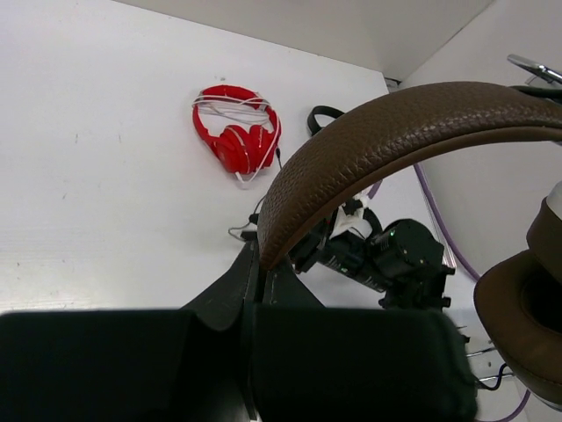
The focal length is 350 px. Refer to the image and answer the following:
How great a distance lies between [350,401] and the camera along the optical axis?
0.095ft

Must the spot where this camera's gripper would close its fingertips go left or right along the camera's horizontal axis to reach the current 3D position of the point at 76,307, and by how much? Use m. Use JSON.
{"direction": "left", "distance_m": 0.273}

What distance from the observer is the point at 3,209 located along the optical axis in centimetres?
46.9

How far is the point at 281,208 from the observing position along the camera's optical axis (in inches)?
4.24

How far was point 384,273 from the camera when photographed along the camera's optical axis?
1.409 feet

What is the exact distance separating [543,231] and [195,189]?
1.757 feet

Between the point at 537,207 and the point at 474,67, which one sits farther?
the point at 474,67

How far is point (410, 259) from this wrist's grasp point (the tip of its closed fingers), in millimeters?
282

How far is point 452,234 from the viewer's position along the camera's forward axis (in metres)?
0.937

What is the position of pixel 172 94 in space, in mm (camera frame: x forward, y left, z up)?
(660, 209, 230)

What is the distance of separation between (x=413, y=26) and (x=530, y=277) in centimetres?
90.4

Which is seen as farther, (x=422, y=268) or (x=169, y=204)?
(x=169, y=204)

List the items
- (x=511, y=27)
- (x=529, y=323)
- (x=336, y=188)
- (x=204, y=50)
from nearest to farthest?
(x=336, y=188)
(x=529, y=323)
(x=204, y=50)
(x=511, y=27)

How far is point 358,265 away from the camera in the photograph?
443mm

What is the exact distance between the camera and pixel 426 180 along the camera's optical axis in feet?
3.182

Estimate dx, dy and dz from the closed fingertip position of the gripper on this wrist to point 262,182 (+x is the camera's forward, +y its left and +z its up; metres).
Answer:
(0.535, 0.031, 0.079)

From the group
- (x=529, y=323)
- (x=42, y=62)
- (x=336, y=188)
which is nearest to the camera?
(x=336, y=188)

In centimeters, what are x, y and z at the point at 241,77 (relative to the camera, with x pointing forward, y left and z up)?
(75.8, 8.6, 30.0)

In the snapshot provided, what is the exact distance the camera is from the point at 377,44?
3.009 feet

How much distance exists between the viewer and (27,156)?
506 millimetres

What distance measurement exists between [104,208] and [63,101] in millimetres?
197

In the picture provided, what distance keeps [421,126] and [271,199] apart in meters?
0.051

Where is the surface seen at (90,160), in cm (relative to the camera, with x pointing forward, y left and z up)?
(54.6, 30.4, 8.6)

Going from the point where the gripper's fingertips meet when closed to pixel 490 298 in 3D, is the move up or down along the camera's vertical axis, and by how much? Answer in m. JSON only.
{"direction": "down", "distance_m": 0.026}

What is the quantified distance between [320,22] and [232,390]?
901 mm

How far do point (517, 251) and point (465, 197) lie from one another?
182 millimetres

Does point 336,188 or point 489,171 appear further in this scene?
point 489,171
